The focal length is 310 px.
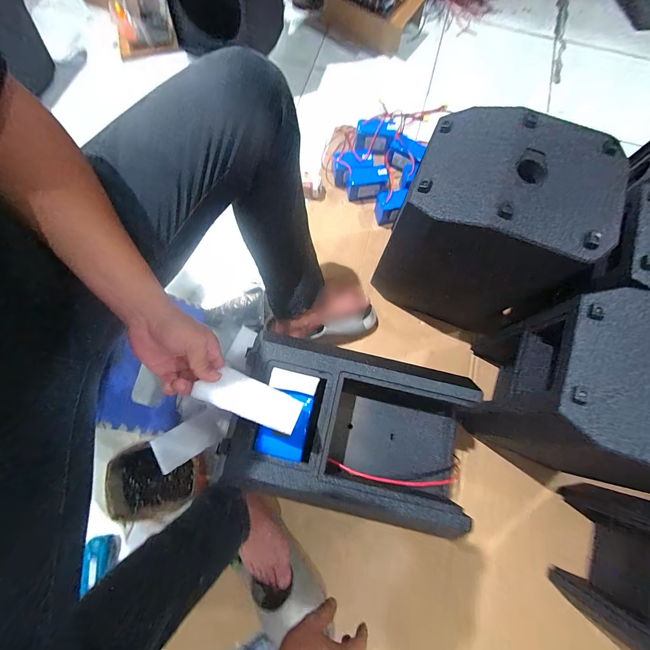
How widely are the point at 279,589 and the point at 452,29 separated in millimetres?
1746

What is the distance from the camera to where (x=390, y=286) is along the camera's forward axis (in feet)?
2.628

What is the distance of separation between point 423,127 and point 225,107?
856 millimetres

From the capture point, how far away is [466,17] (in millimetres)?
1123

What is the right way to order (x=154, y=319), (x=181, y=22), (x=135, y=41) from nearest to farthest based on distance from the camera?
(x=154, y=319)
(x=181, y=22)
(x=135, y=41)

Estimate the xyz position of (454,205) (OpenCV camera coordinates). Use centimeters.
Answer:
(20.3, -18.8, 48.3)

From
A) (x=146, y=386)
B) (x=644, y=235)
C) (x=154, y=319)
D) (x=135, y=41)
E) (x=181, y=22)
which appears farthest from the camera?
(x=135, y=41)

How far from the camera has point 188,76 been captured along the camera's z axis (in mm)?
393

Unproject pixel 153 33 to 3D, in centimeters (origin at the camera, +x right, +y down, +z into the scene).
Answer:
(-55.7, -94.5, 100.2)

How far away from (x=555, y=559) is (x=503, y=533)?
118 mm

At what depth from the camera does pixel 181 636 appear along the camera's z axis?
57.9 cm

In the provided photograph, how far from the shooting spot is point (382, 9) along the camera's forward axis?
100.9cm

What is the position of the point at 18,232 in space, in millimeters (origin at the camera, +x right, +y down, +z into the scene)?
(-377, -114, 380)

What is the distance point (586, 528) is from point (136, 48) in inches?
73.30

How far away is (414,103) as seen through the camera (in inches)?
42.88

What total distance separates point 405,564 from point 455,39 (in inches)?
66.07

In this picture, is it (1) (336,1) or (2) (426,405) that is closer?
(2) (426,405)

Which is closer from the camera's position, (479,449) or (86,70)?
(479,449)

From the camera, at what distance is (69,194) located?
0.317m

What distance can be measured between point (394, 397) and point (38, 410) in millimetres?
496

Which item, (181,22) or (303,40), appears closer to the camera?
(181,22)

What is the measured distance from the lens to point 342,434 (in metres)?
0.521

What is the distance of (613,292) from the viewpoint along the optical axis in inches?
17.99
